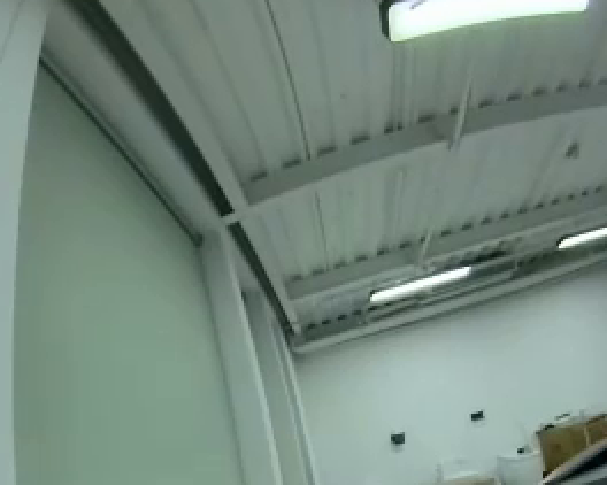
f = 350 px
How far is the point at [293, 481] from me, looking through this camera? approx. 249.0 cm
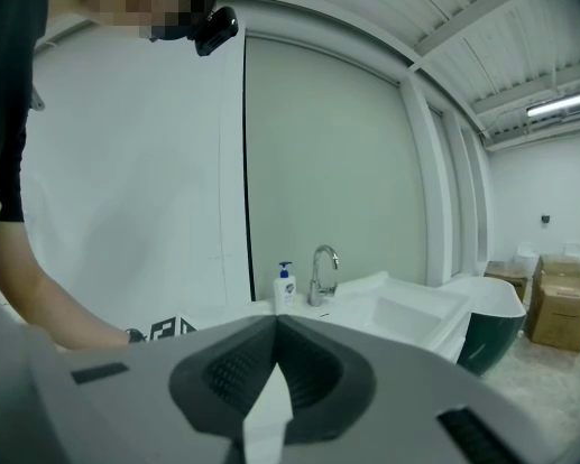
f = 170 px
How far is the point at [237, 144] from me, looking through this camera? approx. 62.3 cm
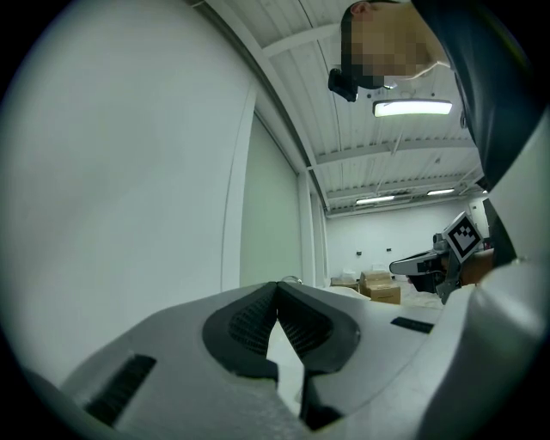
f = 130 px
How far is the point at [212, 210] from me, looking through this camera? approx. 42.0 cm
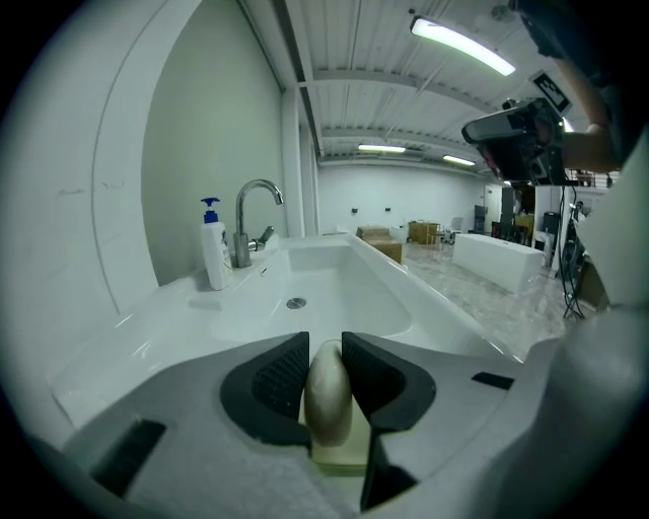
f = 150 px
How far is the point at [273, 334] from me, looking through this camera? approx. 36.2 cm
